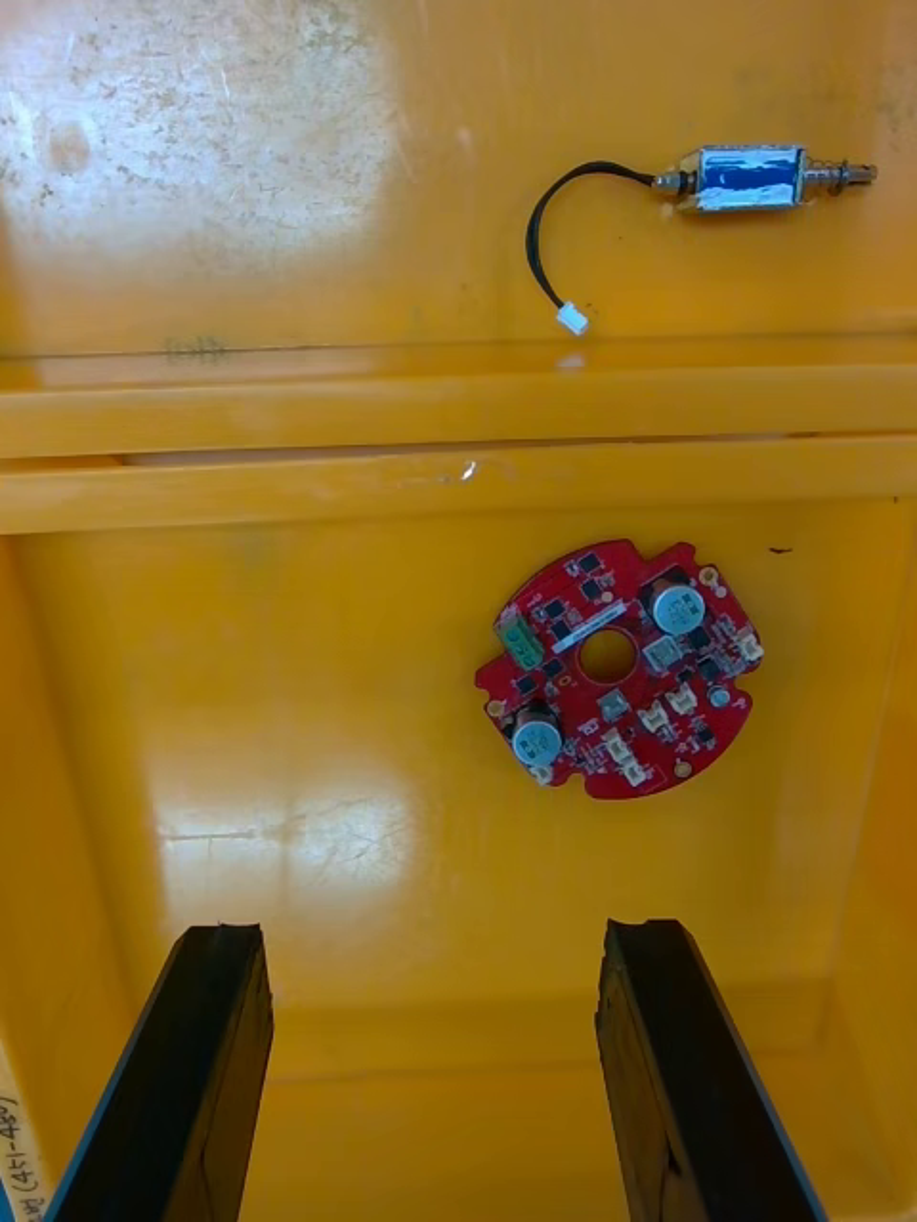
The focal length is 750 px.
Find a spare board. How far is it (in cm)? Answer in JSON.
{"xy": [619, 669], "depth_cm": 26.0}
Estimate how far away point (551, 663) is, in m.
0.26
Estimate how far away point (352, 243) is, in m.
0.22
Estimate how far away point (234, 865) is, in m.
0.29
